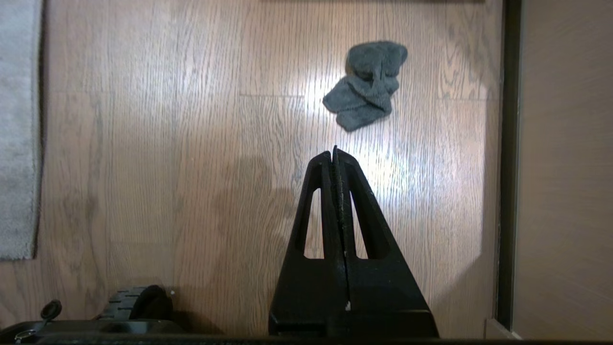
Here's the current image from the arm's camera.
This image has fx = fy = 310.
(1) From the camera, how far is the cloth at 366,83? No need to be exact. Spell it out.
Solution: Five hundred fifty-five millimetres.
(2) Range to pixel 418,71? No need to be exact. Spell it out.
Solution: Five hundred ninety-five millimetres.
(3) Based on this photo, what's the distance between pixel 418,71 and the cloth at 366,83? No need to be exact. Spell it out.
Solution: One hundred twenty-two millimetres.
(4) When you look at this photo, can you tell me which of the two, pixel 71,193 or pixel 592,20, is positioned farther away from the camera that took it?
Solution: Pixel 71,193.
